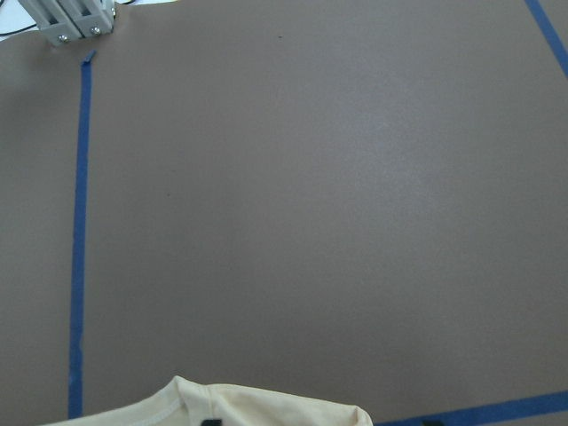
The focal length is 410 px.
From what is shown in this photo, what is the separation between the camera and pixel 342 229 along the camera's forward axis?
0.29 m

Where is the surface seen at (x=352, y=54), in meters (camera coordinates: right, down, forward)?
(0.058, -0.135, 0.353)

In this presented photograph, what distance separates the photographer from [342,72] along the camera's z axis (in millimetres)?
347

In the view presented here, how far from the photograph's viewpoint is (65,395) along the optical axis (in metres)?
0.28

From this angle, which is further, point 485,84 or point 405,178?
point 485,84

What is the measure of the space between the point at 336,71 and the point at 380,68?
1.42 inches

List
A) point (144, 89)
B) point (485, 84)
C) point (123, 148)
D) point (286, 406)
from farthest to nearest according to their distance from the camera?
point (144, 89)
point (123, 148)
point (485, 84)
point (286, 406)

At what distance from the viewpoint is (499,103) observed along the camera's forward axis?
0.32 m

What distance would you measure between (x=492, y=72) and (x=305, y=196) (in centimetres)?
18.1

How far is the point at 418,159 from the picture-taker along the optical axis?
306 millimetres

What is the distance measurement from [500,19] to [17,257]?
0.44 m

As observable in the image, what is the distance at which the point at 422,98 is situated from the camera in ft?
1.07

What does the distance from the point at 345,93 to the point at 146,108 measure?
173 millimetres

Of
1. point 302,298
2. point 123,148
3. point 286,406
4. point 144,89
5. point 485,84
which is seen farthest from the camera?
point 144,89

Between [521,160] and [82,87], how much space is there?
37.7 cm

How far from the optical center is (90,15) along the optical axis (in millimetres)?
380

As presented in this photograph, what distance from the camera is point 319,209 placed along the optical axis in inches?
11.90

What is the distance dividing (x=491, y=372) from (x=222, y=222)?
20.3cm

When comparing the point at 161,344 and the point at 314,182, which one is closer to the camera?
the point at 161,344

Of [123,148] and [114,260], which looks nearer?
[114,260]

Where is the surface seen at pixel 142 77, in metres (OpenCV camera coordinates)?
(-0.131, -0.123, 0.376)

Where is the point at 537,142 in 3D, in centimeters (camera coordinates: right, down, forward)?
(18.4, -5.0, 29.8)

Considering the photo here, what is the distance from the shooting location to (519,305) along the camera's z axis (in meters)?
0.26
